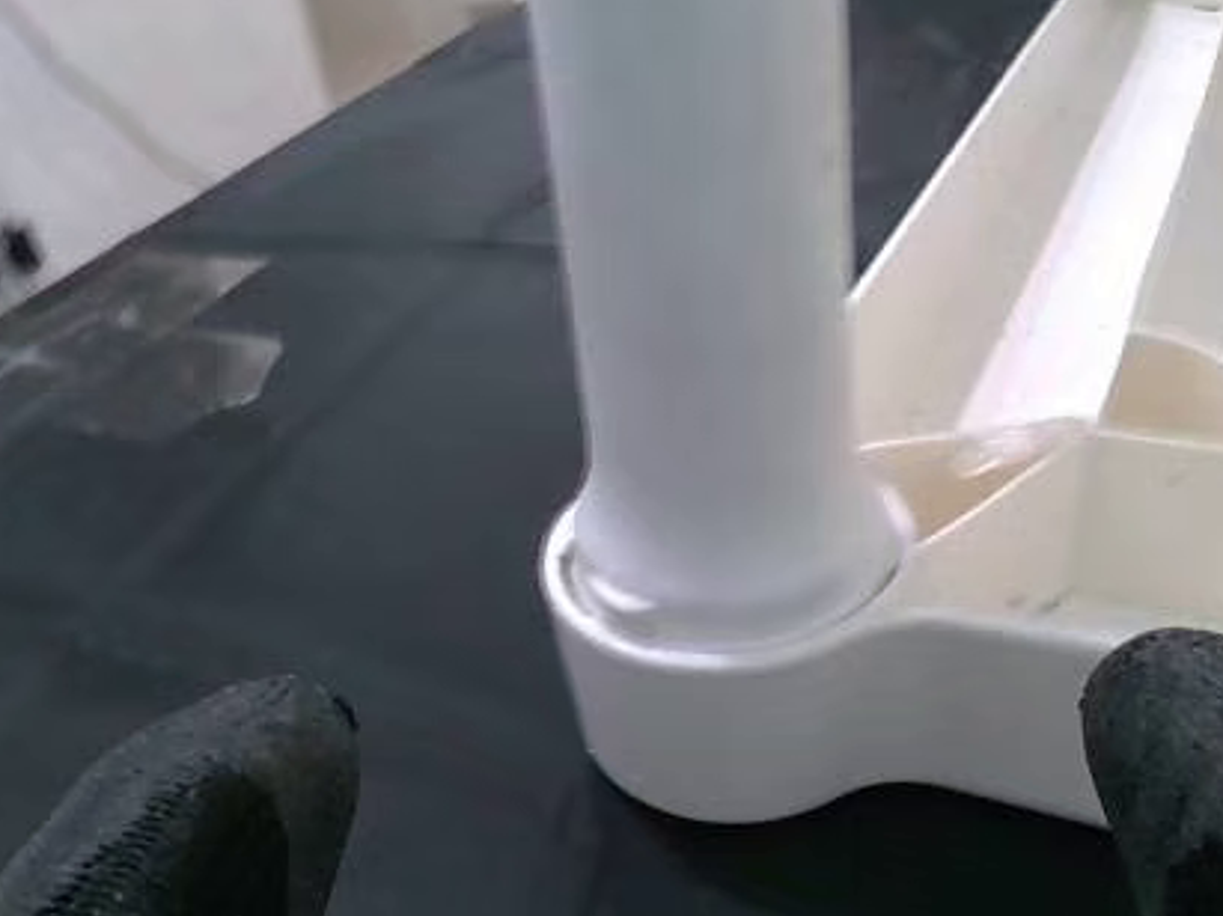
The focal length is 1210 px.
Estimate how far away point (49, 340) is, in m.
0.493
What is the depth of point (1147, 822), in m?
0.090
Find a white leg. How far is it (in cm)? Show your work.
Pixel: (730, 524)
Endpoints: (565, 263), (850, 243)
Span in the image = sqrt((850 - 565)**2 + (263 - 243)**2) = 286 px
Real span ~ 4.3 cm
Distance = focal length * real span / span in the image = 1210 * 4.3 / 286 = 18.2 cm
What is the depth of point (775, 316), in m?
0.178
